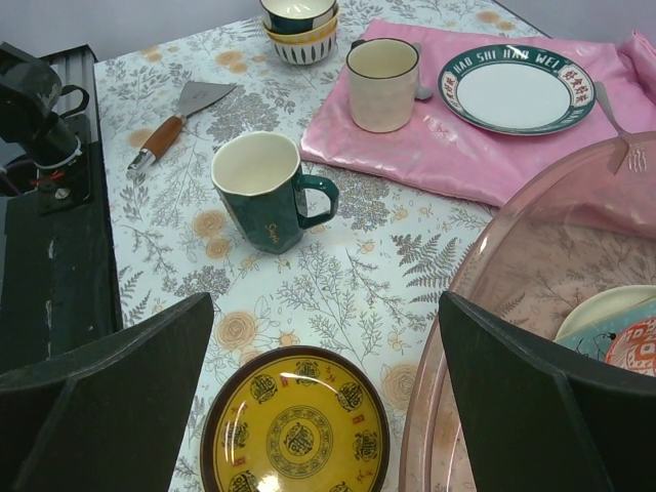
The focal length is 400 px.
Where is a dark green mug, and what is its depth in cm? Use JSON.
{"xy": [260, 181], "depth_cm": 38.8}
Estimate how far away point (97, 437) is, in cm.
7.6
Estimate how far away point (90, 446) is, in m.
0.07
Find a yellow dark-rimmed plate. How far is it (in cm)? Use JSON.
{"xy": [297, 422], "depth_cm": 33.4}
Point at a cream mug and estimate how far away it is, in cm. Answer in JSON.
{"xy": [383, 64], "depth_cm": 52.9}
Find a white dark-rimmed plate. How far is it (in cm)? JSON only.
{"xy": [516, 89], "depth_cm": 55.2}
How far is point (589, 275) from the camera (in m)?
0.40
